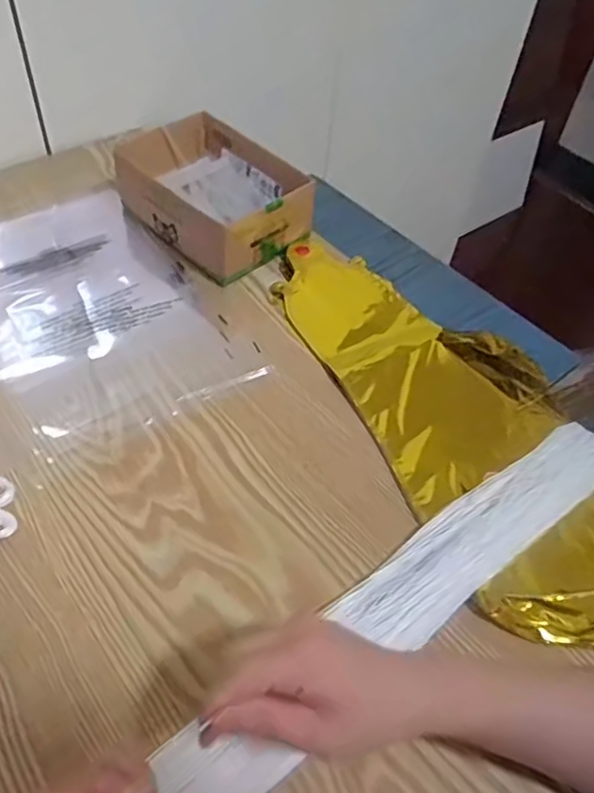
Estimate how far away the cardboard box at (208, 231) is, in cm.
64.5
